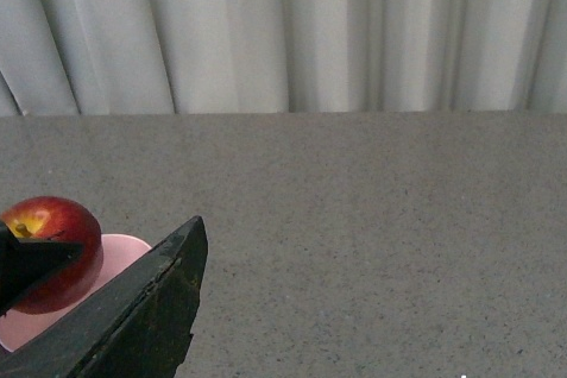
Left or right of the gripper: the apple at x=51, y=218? Left
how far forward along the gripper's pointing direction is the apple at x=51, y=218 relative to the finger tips 19.2 centimetres
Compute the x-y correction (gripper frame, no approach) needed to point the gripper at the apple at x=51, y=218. Left by 23.4 centimetres, then down by 16.9 centimetres
